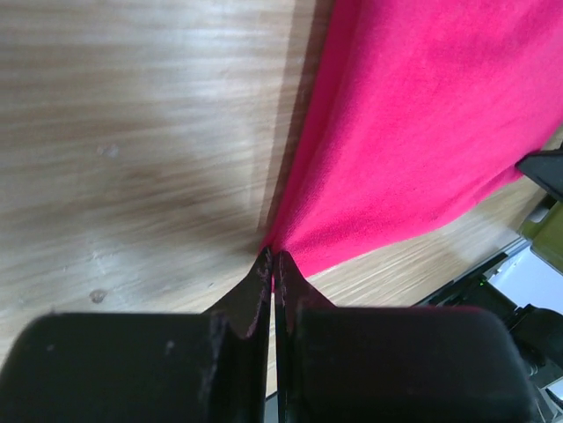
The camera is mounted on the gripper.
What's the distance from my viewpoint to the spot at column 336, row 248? 0.176 m
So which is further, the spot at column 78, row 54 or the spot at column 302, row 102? the spot at column 302, row 102
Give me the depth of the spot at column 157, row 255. 0.116 m
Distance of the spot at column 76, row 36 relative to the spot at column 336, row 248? 0.139 m
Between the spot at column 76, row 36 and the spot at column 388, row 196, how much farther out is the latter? 0.110 m
